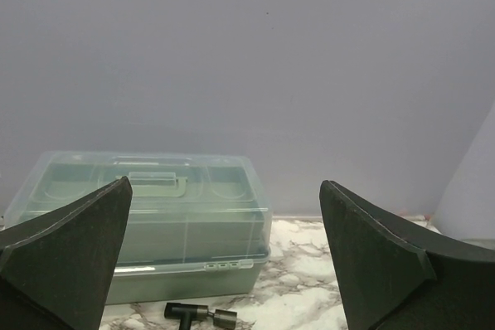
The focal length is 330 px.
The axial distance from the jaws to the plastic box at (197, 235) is 0.146m.
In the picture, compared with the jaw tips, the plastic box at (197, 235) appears lower.
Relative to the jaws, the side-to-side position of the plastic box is 0.062m left.
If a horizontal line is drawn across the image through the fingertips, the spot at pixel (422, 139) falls above it.
